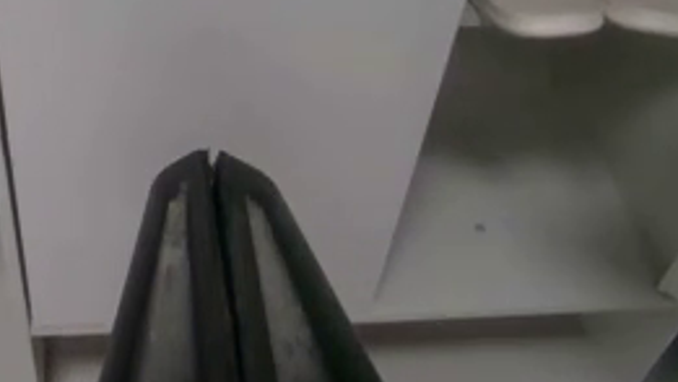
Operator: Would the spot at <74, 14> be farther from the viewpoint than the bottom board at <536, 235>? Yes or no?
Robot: No.
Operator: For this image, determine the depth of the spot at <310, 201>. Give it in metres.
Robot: 0.514
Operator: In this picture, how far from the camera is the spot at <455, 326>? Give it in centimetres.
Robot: 76.1
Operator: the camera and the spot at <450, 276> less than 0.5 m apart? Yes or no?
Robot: No.
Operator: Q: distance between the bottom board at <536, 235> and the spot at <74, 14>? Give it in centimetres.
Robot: 43.4
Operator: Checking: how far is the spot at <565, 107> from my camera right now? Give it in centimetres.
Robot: 81.6
